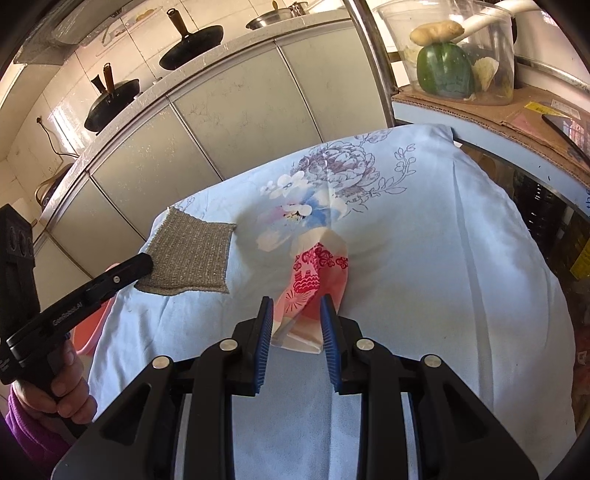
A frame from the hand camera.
- What's the z-distance of the surface at (319,203) from the camera, in cm?
- 23.9 centimeters
- Can you tell how far the surface at (263,390) is from the camera, in cm?
- 13.0 centimeters
- Depth check: which is nearer the camera, the surface at (241,315) or the surface at (355,162)?
- the surface at (241,315)
- How far away does the surface at (332,84) sit from the point where this was shot, in cm?
- 68.3 centimeters
- Is the surface at (407,133) nearer the camera than the surface at (277,147), or is it the reverse?
- the surface at (407,133)
